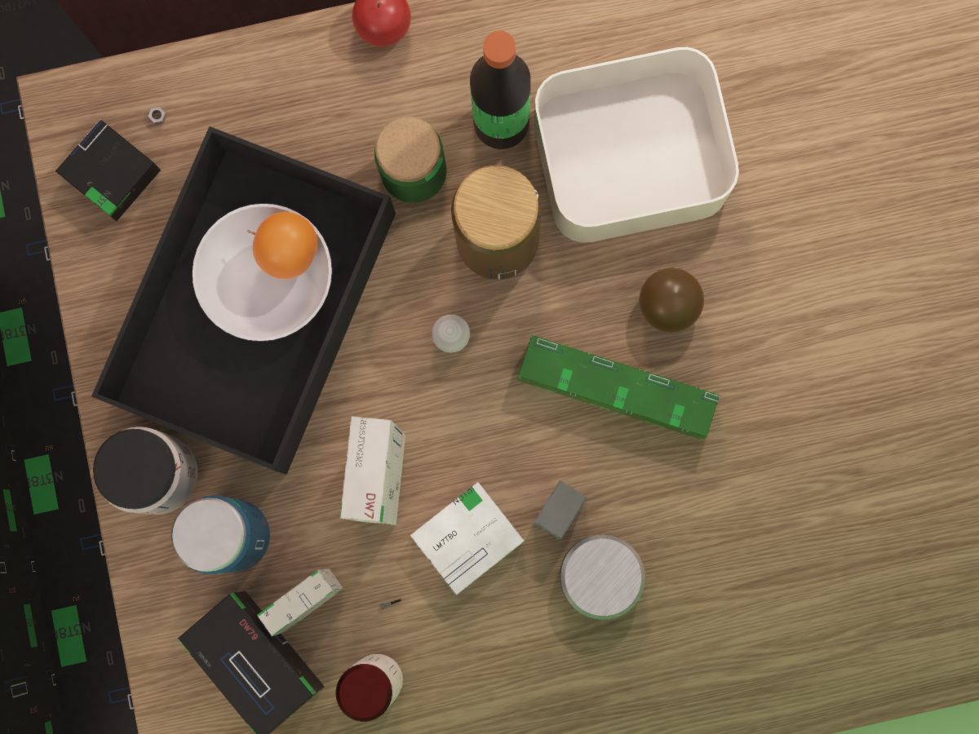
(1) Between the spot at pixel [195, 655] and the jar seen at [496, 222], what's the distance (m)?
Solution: About 0.51 m
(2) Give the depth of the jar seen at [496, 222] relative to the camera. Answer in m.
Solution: About 1.35 m
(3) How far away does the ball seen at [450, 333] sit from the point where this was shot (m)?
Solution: About 1.45 m
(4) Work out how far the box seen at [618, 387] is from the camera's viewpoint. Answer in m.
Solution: About 1.44 m
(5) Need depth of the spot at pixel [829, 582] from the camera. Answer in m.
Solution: About 1.45 m
